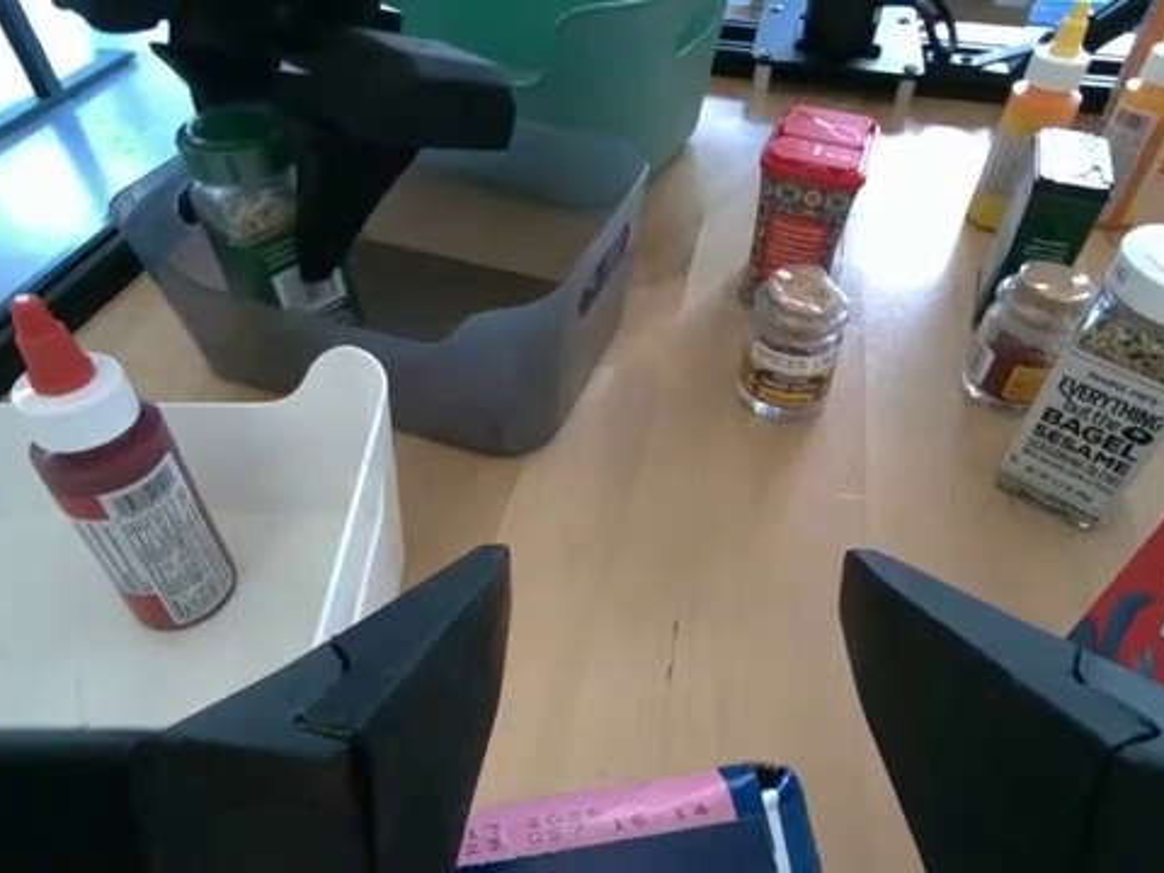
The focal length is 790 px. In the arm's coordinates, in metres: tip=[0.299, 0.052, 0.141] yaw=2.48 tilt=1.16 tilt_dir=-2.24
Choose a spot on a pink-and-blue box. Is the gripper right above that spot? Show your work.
Pink-and-blue box: at (631, 820)
Where the gripper would land: below the image
Gap right in the image ~ -0.005 m
Gap up in the image ~ -0.023 m (measured parallel to the ground, though from here the point appears above the landing spot)
Image right, in the arm's axes = (cos(yaw), sin(yaw)) = (cos(2.48), sin(2.48)) = (-0.789, 0.614)
Image up, in the arm's axes = (-sin(yaw), cos(yaw)) = (-0.614, -0.789)
Move = gap right * image right + gap up * image up = -0.005 * (-0.789, 0.614) + (-0.023) * (-0.614, -0.789) = (0.018, 0.015) m
Goal = tip + move = (0.299, 0.052) + (0.018, 0.015) = (0.317, 0.067) m
Distance to move = sqrt(0.018**2 + 0.015**2) = 0.023 m
Lined up (within 0.02 m)? 0.023 >= 0.02, so no
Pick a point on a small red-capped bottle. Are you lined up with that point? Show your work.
Small red-capped bottle: at (117, 493)
Where the gripper would land: below the image
Gap right in the image ~ -0.146 m
Gap up in the image ~ 0.084 m
Image right, in the arm's axes = (cos(yaw), sin(yaw)) = (cos(2.48), sin(2.48)) = (-0.789, 0.614)
Image up, in the arm's axes = (-sin(yaw), cos(yaw)) = (-0.614, -0.789)
Move = gap right * image right + gap up * image up = -0.146 * (-0.789, 0.614) + 0.084 * (-0.614, -0.789) = (0.064, -0.156) m
Goal = tip + move = (0.299, 0.052) + (0.064, -0.156) = (0.363, -0.104) m
Distance to move = sqrt(0.064**2 + (-0.156)**2) = 0.169 m
Lined up (within 0.02 m)? 0.169 >= 0.02, so no
